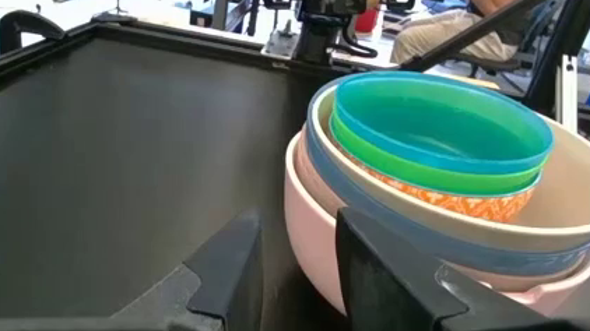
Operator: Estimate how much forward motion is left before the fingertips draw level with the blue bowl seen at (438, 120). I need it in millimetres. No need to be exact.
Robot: I'd say 193 mm.
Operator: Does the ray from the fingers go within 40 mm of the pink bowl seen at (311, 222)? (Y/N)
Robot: N
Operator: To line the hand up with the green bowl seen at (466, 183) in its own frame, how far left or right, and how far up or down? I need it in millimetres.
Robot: Aligning the claw with the green bowl seen at (466, 183) in gripper coordinates takes 85 mm right and 29 mm down.
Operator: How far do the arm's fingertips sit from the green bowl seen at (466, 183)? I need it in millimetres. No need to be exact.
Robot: Around 128 mm to the green bowl seen at (466, 183).
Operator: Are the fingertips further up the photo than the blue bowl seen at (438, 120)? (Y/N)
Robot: N.
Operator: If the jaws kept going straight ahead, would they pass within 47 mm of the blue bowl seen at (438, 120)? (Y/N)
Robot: N
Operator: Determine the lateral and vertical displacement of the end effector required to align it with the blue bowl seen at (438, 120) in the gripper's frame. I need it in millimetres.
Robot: To line the gripper up with the blue bowl seen at (438, 120) in its own frame, it should move 109 mm right and 29 mm down.
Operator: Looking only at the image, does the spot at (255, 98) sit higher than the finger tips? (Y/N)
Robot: Y.
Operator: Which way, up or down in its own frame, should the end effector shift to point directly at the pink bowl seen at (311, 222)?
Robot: In the gripper's frame, the vertical direction toward the pink bowl seen at (311, 222) is down.
